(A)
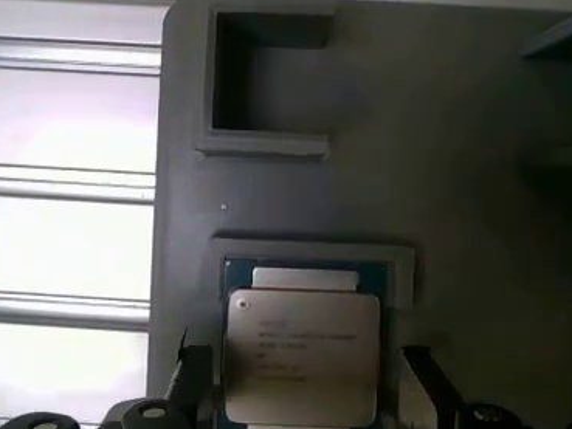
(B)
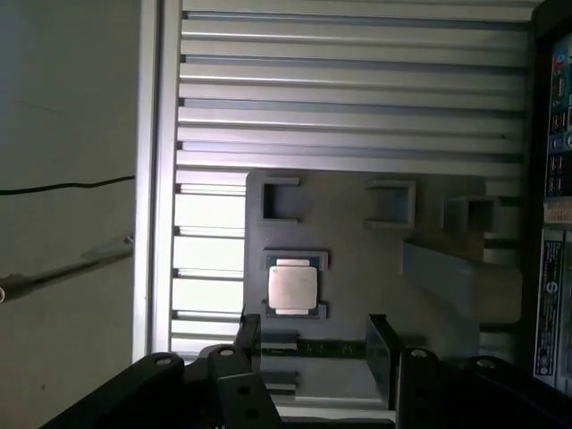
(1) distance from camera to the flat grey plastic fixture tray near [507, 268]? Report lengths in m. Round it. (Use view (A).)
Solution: Approx. 0.19 meters.
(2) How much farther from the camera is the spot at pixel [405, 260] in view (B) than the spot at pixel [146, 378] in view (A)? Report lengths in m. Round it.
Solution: 0.13 meters.
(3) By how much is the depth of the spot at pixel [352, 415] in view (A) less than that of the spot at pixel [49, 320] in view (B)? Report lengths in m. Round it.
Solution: 1.00 meters.
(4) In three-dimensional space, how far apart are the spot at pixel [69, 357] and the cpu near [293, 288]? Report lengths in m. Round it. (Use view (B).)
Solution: Approx. 1.22 meters.
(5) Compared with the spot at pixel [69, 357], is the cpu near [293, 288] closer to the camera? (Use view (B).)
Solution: Yep.
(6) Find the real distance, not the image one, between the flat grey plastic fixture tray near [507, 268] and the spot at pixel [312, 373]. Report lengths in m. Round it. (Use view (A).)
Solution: Approx. 0.07 meters.
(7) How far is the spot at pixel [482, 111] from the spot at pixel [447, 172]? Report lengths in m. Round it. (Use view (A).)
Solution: Approx. 0.02 meters.
